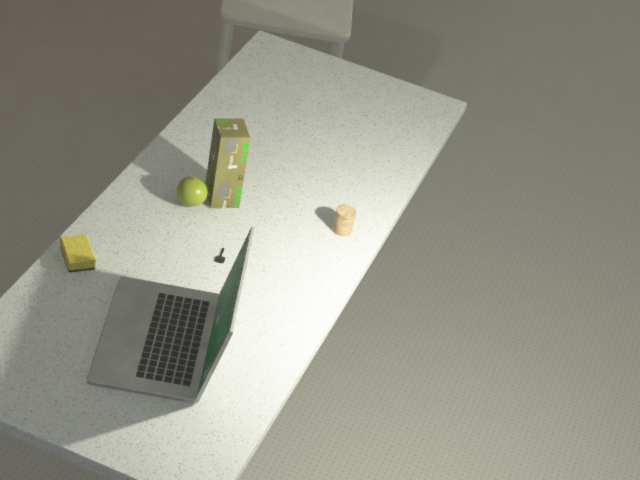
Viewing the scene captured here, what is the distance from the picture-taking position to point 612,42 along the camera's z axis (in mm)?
5664

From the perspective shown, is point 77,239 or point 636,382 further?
point 636,382

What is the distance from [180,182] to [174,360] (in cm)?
55.5

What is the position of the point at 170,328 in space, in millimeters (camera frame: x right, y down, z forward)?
(-314, 186, 2827)

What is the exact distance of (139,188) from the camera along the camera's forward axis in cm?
320.5

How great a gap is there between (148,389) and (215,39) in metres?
2.69

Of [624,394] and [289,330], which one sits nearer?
[289,330]

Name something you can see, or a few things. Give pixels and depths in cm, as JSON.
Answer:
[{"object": "box", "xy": [227, 162], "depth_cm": 311.4}, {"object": "laptop", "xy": [167, 335], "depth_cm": 280.9}]

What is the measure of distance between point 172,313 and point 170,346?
0.334 feet

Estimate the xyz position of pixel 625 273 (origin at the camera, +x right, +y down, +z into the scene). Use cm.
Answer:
(100.4, 11.0, 442.1)

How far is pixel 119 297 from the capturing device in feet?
9.44

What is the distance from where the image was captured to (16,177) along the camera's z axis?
14.064 feet

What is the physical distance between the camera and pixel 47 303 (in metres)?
2.84

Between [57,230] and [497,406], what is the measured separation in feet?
4.69

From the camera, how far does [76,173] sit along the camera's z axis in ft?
14.29

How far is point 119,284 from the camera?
114.56 inches

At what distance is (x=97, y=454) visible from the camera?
254.4 centimetres

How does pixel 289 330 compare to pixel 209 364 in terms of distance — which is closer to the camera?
pixel 209 364
